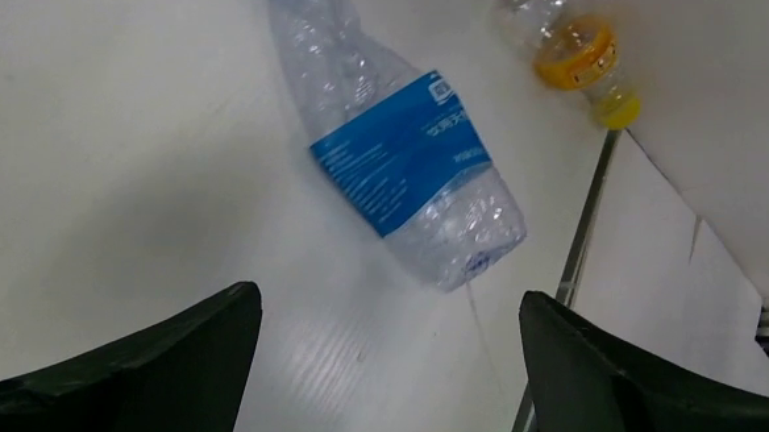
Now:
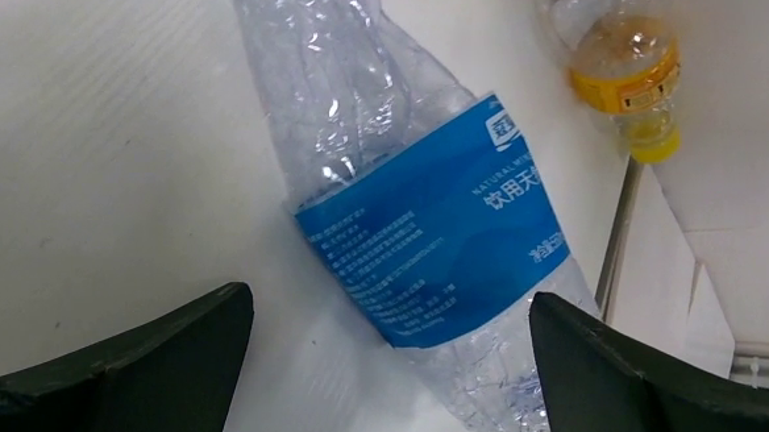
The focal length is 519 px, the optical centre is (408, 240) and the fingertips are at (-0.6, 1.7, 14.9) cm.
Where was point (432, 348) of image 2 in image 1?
[400, 227]
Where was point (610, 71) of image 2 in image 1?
[558, 58]
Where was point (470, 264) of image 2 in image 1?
[416, 166]
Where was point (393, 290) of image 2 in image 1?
[369, 186]
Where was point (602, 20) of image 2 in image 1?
[549, 22]
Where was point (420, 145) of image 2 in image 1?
[384, 102]
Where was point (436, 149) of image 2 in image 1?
[395, 104]
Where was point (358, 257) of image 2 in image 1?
[349, 169]
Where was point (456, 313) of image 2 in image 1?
[408, 197]
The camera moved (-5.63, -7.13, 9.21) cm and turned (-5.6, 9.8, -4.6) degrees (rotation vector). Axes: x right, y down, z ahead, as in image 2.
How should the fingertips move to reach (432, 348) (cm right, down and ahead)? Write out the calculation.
In image 1: (400, 227)
Lens distortion: small
Corrected for the turn = (400, 227) rotated by (5.6, -9.8, 4.6) degrees = (313, 171)
Shift in y = 171 - 348 = -177 px
Pixels from centre = 171 - 240 = -69 px
Depth = (focal length * move down - pixels from centre * move ahead) / shift = (519 * (-7.13) - (-69) * 9.21) / (-177) = (-3700.47 - (-635.49)) / (-177) = -3064.98 / (-177) = 17.3 cm
Right of the camera = (x - centre x) * depth / focal length = (432 - 408) * 17.3 / 519 = 0.8 cm
Down from the camera = (y - centre y) * depth / focal length = (348 - 240) * 17.3 / 519 = 3.6 cm
From the fingertips = (right, down, depth) - fingertips = (0.8, 3.6, 17.3) - (-0.6, 1.7, 14.9) = (1.4, 1.9, 2.4) cm
Between the fingers? no
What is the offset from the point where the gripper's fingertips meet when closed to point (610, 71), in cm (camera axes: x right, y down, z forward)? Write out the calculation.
In image 1: (558, 58)
Lens distortion: small
Corrected for the turn = (558, 58) rotated by (5.6, -9.8, 4.6) degrees = (485, 16)
Shift in x = 485 - 610 = -125 px
Pixels from centre = 485 - 408 = 77 px
Depth = (focal length * move right - pixels from centre * move ahead) / shift = (519 * (-5.63) - 77 * 9.21) / (-125) = (-2921.97 - 709.17) / (-125) = -3631.14 / (-125) = 29.0 cm
Right of the camera = (x - centre x) * depth / focal length = (610 - 408) * 29.0 / 519 = 11.3 cm
Down from the camera = (y - centre y) * depth / focal length = (71 - 240) * 29.0 / 519 = -9.4 cm
From the fingertips = (right, down, depth) - fingertips = (11.3, -9.4, 29.0) - (-0.6, 1.7, 14.9) = (11.9, -11.1, 14.1) cm
Between the fingers? no
